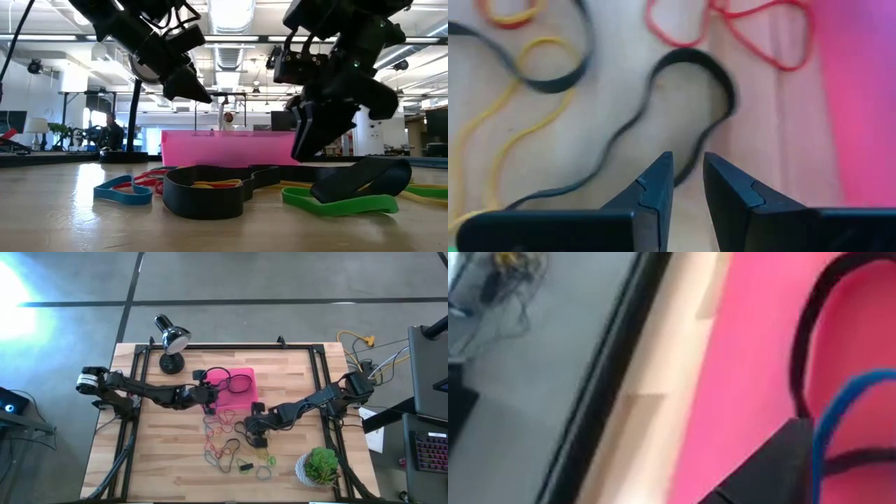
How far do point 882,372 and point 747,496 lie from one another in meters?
0.202

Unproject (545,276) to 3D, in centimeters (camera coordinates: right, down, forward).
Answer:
(-55.2, -46.2, 272.9)

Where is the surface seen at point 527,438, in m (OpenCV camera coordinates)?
(-0.501, 0.215, 2.209)

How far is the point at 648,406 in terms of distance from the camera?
0.383 metres

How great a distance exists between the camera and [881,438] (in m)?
0.249

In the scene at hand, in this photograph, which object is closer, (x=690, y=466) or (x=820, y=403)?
(x=690, y=466)

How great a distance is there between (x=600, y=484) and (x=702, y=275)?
0.518 ft

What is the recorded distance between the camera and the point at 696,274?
0.413 m

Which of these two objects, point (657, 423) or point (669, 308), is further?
point (669, 308)

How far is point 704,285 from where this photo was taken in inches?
15.77

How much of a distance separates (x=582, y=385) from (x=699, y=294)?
10.2 cm

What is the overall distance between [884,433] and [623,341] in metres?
0.223

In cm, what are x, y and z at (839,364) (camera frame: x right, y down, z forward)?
(8.7, -0.7, 28.4)

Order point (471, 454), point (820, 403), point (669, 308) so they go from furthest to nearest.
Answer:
point (471, 454)
point (669, 308)
point (820, 403)

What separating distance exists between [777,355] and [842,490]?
0.090m

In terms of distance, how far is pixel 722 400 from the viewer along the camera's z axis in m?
0.270

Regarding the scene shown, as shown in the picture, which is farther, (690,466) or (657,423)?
(657,423)

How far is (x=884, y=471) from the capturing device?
0.789 ft

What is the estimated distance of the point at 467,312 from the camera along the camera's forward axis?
9.909 feet

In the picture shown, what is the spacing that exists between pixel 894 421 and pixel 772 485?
0.631 feet

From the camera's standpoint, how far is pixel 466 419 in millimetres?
2623

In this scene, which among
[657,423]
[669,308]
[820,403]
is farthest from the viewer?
[669,308]

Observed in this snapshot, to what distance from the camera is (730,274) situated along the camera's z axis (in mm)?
287
